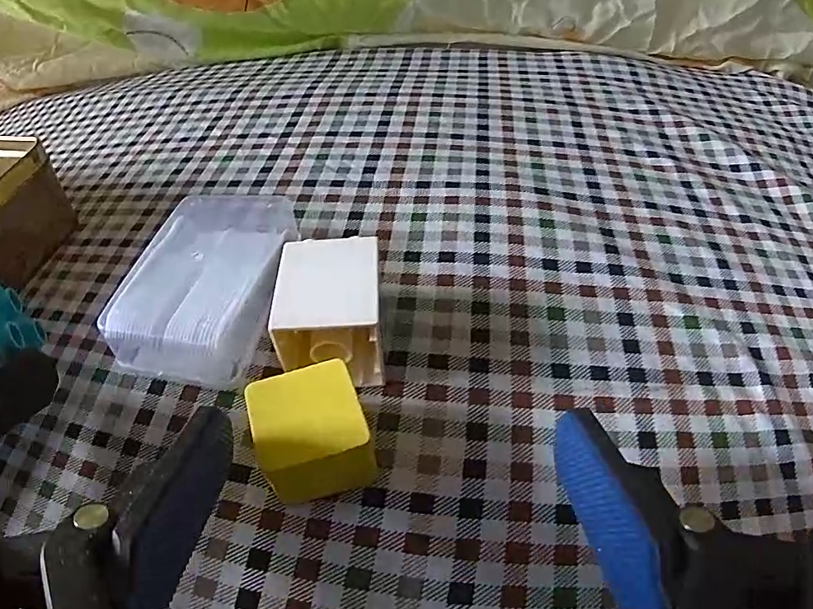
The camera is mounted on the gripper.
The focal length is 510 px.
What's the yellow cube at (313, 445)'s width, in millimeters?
29

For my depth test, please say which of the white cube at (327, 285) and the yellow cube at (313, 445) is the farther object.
white cube

